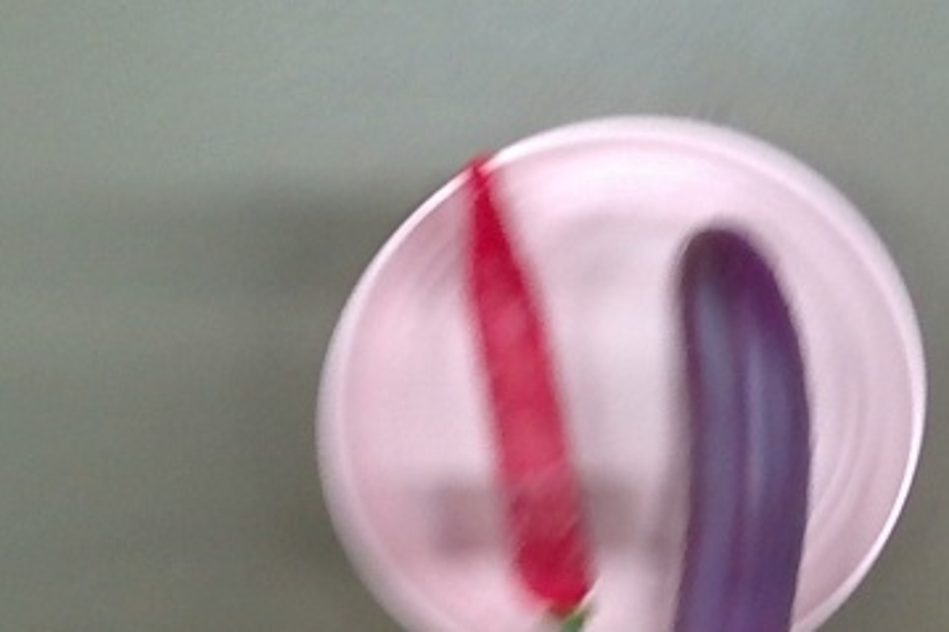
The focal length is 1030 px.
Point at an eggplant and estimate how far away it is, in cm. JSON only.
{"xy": [749, 413], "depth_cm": 30.8}
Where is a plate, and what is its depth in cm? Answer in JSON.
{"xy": [604, 199], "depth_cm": 33.4}
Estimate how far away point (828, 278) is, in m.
0.342
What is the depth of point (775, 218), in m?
0.336
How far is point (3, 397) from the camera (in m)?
0.348
